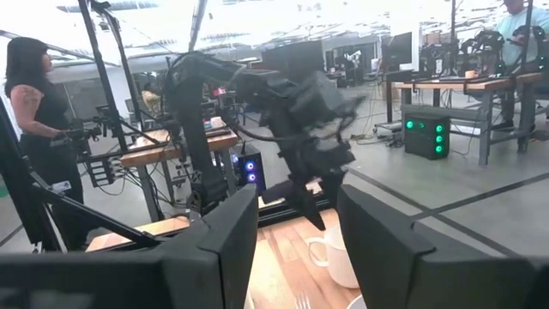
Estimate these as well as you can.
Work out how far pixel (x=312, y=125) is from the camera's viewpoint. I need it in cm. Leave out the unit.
44.3

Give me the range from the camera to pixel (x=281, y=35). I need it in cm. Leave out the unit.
476.7

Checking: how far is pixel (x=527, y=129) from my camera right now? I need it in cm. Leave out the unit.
323.4

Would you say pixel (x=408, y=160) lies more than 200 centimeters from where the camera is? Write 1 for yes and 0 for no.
1

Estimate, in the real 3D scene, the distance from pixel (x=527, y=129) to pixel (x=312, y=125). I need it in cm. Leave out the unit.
406.7

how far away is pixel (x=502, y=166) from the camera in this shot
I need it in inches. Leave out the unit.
116.0

